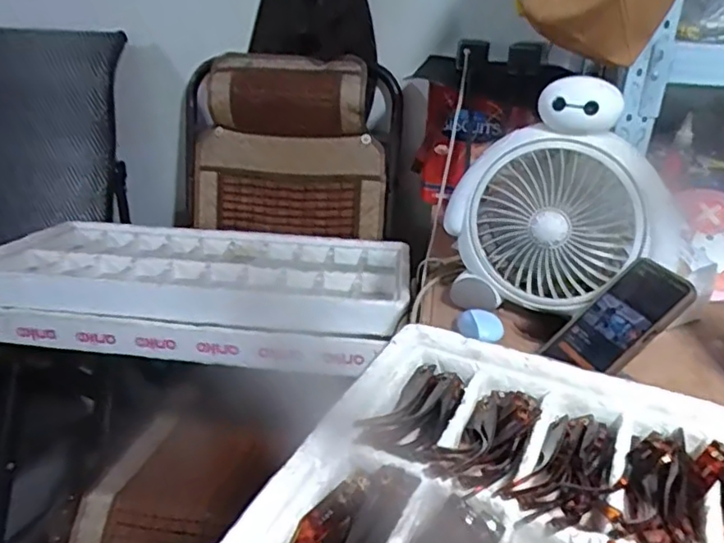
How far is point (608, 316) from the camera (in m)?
0.608
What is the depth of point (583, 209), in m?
0.652
